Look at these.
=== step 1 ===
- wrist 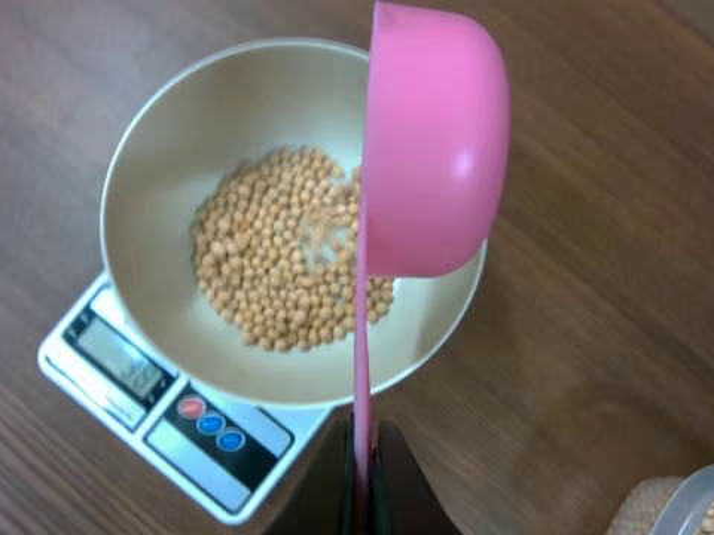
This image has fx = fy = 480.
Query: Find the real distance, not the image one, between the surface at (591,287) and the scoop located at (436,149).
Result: 27.0 cm
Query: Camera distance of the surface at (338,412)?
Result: 29.2 cm
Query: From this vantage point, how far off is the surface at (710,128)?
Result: 35.8 cm
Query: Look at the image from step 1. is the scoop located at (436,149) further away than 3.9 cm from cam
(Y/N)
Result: Y
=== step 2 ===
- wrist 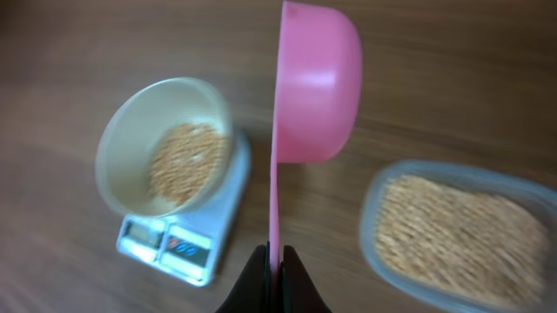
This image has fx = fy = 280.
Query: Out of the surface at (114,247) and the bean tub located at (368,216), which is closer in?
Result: The bean tub located at (368,216)
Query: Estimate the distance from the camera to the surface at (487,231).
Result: 25.9 cm
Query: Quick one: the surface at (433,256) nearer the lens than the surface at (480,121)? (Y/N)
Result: Y
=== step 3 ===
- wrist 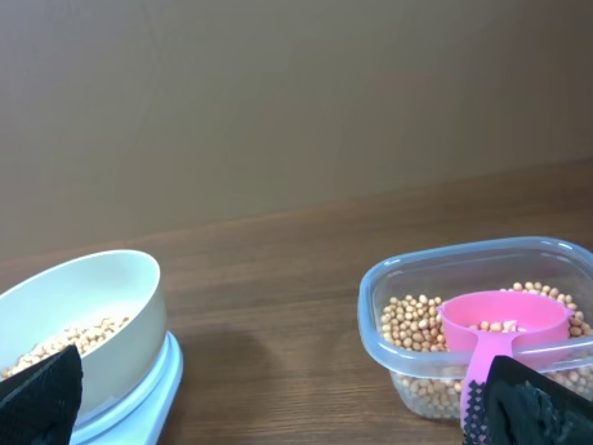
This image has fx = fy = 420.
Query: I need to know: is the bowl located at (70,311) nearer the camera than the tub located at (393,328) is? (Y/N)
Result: N
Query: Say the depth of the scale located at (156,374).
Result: 32.6 cm
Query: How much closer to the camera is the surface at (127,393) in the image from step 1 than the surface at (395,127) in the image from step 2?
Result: 8.1 cm
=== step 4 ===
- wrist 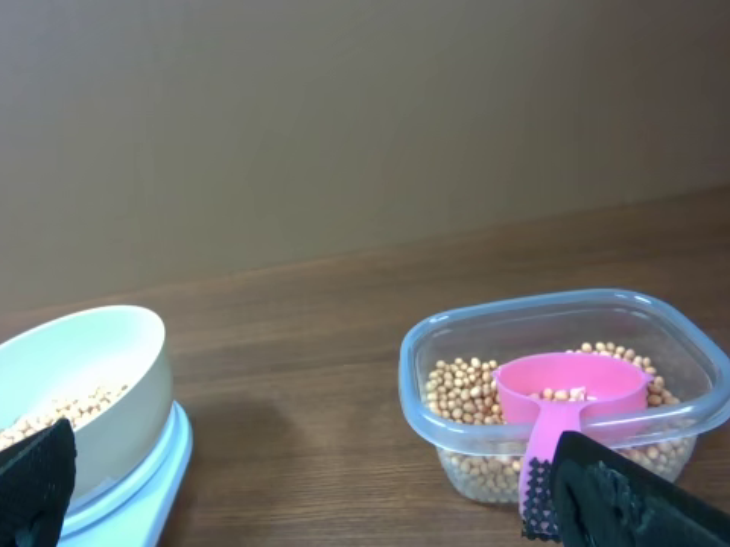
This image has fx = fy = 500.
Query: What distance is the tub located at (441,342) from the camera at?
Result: 33.3 cm
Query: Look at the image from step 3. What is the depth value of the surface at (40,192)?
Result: 66.0 cm
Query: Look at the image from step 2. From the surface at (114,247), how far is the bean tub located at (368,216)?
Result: 36.5 cm
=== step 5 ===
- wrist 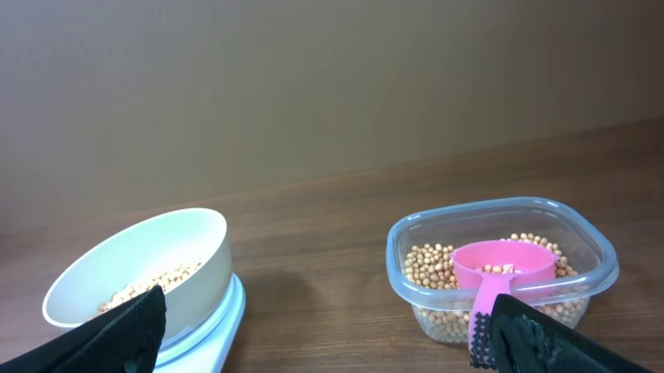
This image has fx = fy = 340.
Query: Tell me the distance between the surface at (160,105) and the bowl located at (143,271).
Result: 34.7 cm
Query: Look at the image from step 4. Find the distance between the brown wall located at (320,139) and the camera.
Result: 57.1 cm
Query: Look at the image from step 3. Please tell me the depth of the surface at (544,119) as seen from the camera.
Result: 55.9 cm
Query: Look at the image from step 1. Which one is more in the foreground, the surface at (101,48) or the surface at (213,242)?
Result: The surface at (213,242)
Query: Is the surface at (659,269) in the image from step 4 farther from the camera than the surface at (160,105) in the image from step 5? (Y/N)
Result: N
